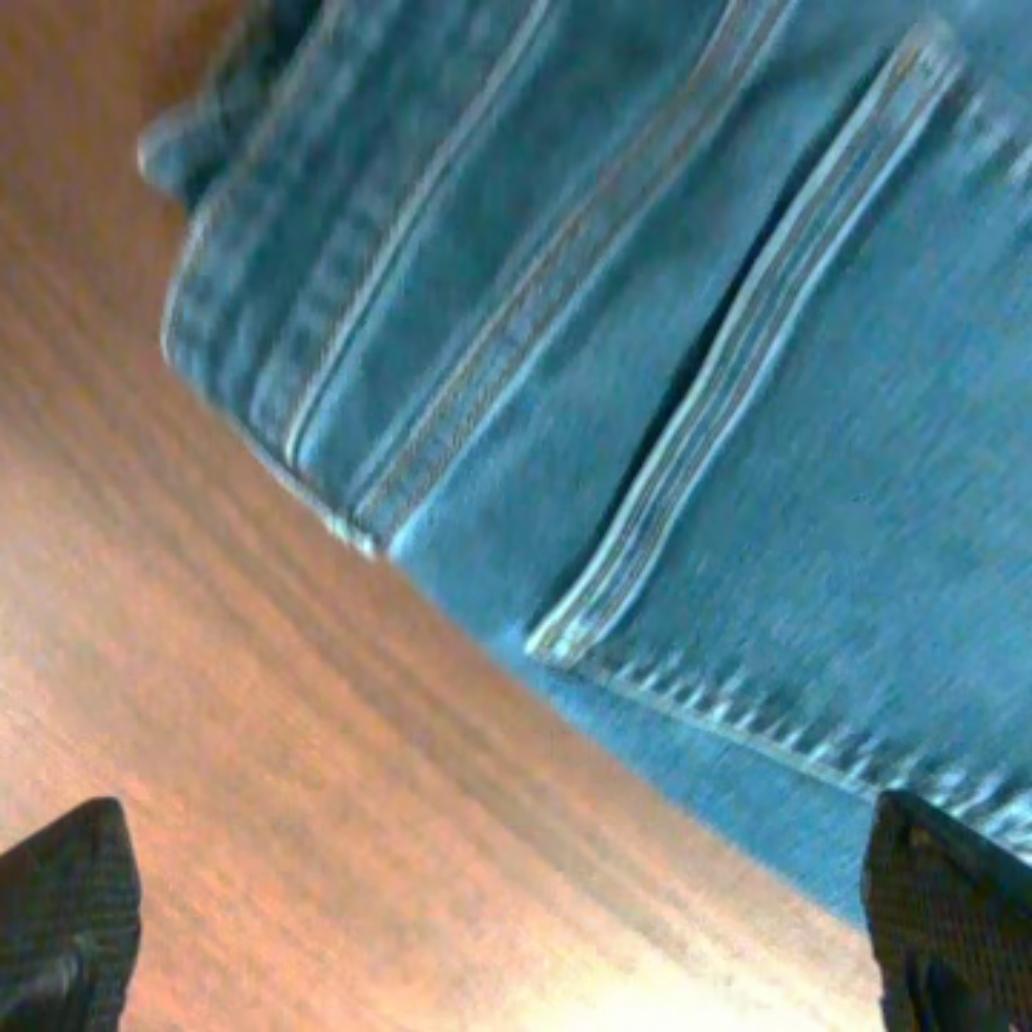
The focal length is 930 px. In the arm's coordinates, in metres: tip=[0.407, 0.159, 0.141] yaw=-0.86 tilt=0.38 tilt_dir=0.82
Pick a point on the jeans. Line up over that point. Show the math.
Jeans: pixel (827, 339)
Spot straight below the gripper: (531, 601)
Offset right in the image ≈ 0.065 m
Offset up in the image ≈ 0.065 m
Image right, in the arm's axes = (cos(yaw), sin(yaw)) = (cos(-0.86), sin(-0.86)) = (0.652, -0.758)
Image up, in the arm's axes = (-sin(yaw), cos(yaw)) = (0.758, 0.652)
Move = offset right × image right + offset up × image up = 0.065 × (0.652, -0.758) + 0.065 × (0.758, 0.652) = (0.092, -0.007) m
Goal = tip + move = (0.407, 0.159) + (0.092, -0.007) = (0.499, 0.152) m
Length of the move = √(0.092² + (-0.007)²) = 0.092 m
Lined up already (within 0.02 m)? 0.092 ≥ 0.02, so no
